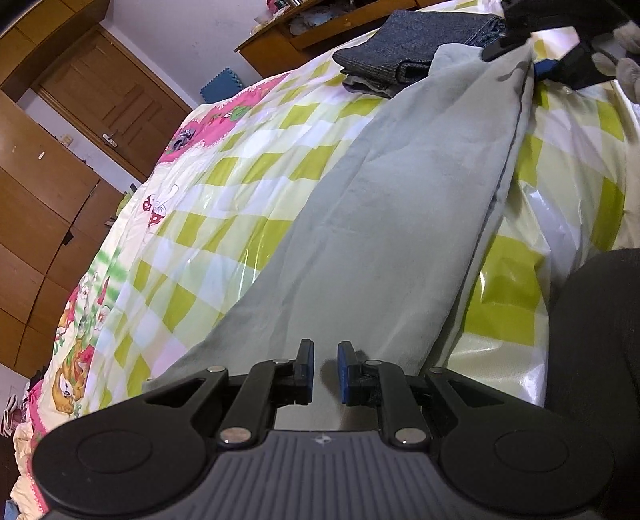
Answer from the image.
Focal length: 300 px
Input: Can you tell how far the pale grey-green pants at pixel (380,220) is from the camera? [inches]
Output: 7 in or so.
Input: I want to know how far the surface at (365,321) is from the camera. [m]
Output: The camera is 0.17 m from the surface at (365,321).
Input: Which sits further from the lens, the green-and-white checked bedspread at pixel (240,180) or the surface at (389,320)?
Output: Looks like the green-and-white checked bedspread at pixel (240,180).
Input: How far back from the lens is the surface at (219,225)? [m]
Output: That's 0.37 m.
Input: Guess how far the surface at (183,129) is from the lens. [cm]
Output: That's 109 cm.
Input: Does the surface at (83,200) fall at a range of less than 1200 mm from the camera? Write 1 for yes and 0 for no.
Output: 0
